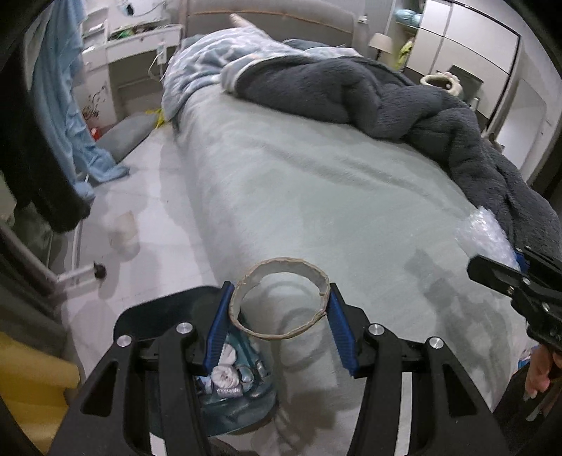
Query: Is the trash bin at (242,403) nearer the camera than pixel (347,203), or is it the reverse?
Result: Pixel (347,203)
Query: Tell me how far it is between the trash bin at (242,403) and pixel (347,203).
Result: 50.9 centimeters
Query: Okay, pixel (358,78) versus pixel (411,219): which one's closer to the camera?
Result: Pixel (411,219)
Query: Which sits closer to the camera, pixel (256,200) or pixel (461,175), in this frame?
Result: Pixel (256,200)
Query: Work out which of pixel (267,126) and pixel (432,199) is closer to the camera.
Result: Pixel (432,199)
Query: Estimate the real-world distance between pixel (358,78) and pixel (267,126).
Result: 19.2 centimeters
